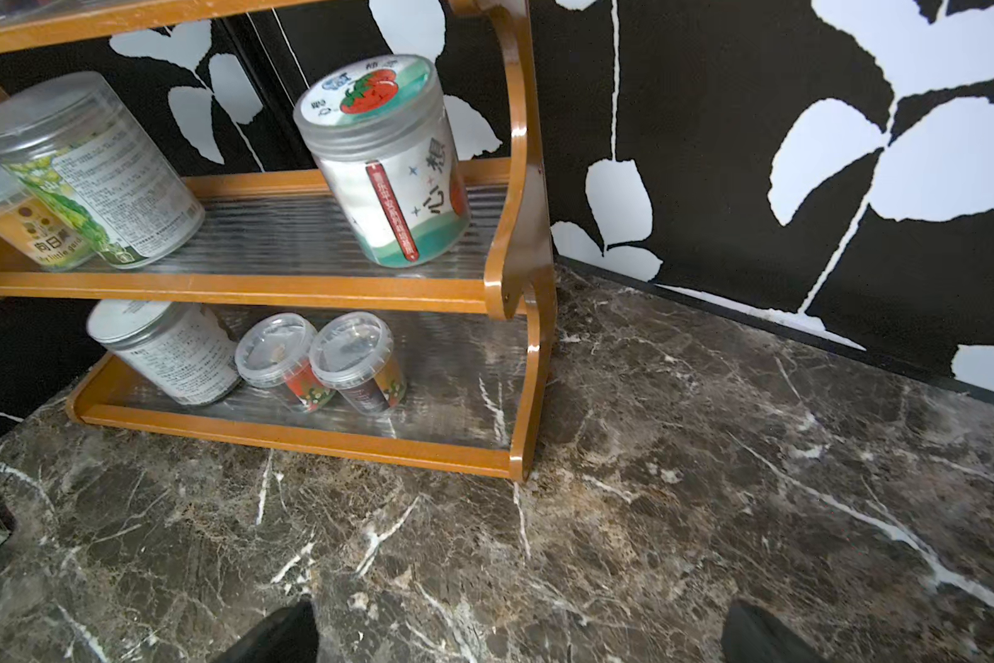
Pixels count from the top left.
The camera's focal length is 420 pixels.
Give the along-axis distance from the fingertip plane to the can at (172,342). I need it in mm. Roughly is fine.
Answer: Approximately 291mm
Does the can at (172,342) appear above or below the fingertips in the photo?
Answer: Above
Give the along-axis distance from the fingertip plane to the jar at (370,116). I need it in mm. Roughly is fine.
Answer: Approximately 193mm
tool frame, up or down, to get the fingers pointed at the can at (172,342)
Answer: Down
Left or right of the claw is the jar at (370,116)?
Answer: Left
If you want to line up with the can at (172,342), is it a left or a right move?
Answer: Left
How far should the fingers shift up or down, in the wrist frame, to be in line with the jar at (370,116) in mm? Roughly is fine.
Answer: 104mm up
